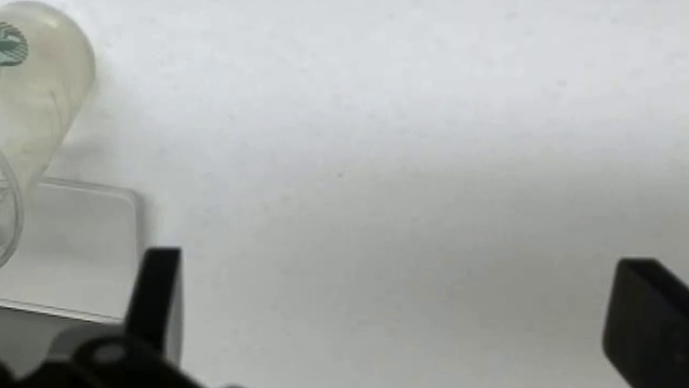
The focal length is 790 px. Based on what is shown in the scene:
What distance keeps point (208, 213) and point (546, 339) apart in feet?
0.71

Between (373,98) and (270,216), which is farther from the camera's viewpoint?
(270,216)

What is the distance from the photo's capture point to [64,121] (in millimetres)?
369

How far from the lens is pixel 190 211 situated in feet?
1.51

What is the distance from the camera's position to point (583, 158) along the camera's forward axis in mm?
430

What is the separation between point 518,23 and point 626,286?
0.835 ft

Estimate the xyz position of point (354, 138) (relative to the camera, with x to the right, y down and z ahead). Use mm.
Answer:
(4, -30, 431)

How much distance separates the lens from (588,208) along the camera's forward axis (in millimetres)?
446

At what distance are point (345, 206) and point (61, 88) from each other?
172mm

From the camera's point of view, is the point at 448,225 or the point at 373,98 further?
the point at 448,225

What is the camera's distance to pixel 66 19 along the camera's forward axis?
398mm

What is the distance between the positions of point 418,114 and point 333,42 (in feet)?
0.19

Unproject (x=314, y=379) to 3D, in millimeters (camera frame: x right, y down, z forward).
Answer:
(-21, 123, 526)

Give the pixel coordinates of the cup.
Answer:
(42, 71)

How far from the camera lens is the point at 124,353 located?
0.11 meters

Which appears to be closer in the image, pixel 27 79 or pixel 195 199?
pixel 27 79

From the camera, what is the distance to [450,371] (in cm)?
51.4

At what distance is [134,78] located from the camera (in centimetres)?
41.9
